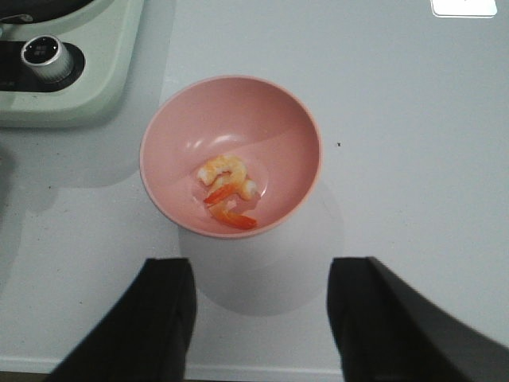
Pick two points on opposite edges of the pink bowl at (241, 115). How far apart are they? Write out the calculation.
Actual size ≈ 13.2 cm
Edges: (140, 156), (320, 156)
Size in the image = 320 - 140 = 180 px
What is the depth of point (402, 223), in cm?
32.3
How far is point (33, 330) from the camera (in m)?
0.298
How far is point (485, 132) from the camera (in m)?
0.354
